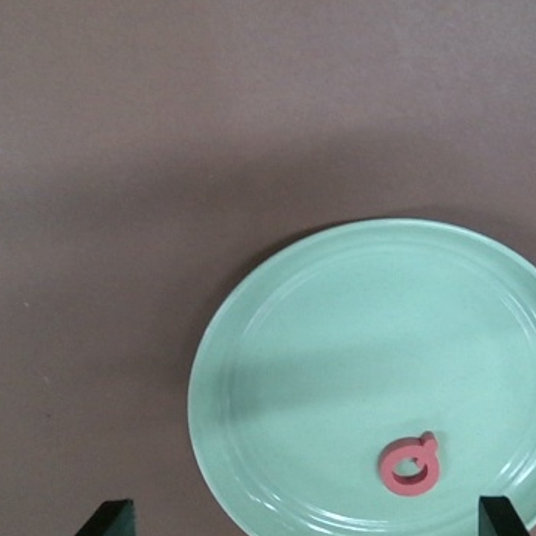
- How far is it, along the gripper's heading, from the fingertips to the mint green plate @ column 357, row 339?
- 13.3 cm.
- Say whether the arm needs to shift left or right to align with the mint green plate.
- Right.
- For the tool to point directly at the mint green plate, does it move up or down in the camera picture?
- Up.
